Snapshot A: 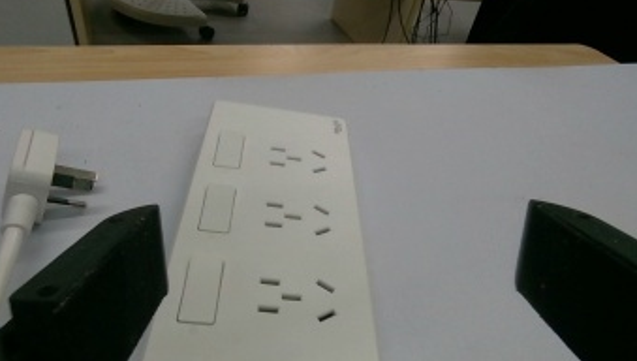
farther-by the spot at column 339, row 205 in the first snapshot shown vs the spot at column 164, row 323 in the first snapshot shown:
6.5 cm
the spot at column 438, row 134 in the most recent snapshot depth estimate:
32.7 cm
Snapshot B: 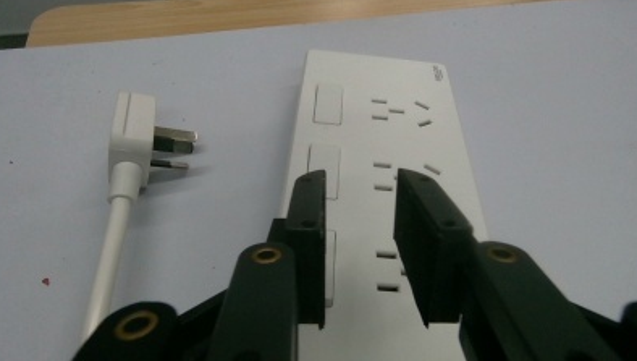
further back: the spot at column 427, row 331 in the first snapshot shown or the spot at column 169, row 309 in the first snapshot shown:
the spot at column 427, row 331 in the first snapshot shown
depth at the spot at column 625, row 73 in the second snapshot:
26.5 cm
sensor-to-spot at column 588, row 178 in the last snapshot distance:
19.7 cm
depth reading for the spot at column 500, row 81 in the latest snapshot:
24.7 cm
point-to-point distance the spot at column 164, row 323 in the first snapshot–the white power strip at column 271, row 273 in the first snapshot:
4.7 cm
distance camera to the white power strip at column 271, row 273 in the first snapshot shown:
17.0 cm
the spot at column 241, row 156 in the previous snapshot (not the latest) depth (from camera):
22.0 cm
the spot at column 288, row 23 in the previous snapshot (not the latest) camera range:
196.8 cm
